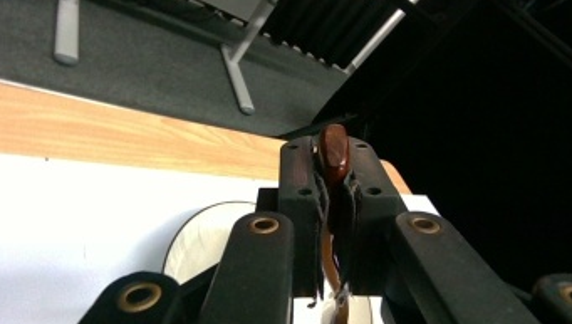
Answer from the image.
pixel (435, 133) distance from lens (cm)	140
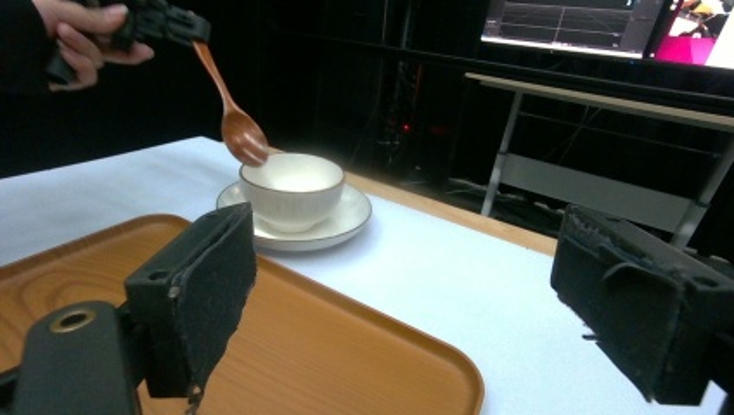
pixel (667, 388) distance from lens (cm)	6
